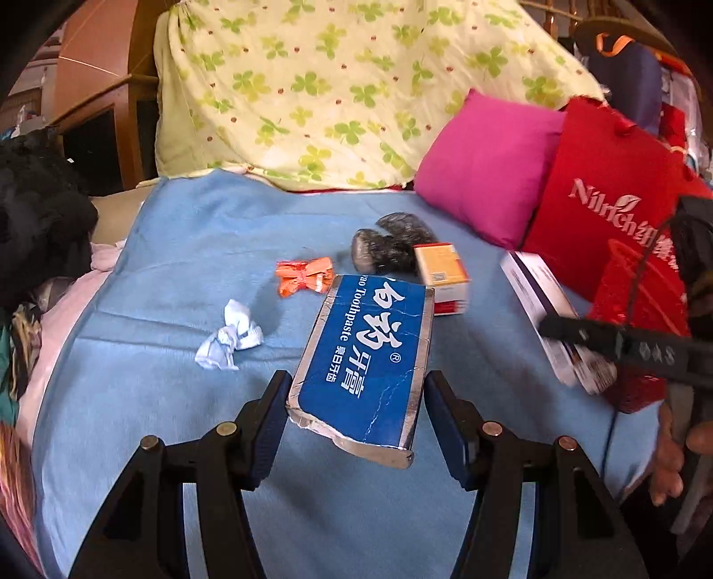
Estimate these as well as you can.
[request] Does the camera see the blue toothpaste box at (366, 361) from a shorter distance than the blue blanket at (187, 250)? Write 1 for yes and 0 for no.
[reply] 1
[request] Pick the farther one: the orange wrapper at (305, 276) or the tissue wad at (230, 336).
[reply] The orange wrapper.
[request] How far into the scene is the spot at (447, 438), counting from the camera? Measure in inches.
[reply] 3.2 in from the camera.
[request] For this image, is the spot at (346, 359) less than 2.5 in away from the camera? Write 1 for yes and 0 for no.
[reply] 0
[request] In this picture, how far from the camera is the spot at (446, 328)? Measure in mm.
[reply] Maybe 285 mm.
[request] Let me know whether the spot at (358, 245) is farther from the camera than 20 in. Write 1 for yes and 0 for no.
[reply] 0
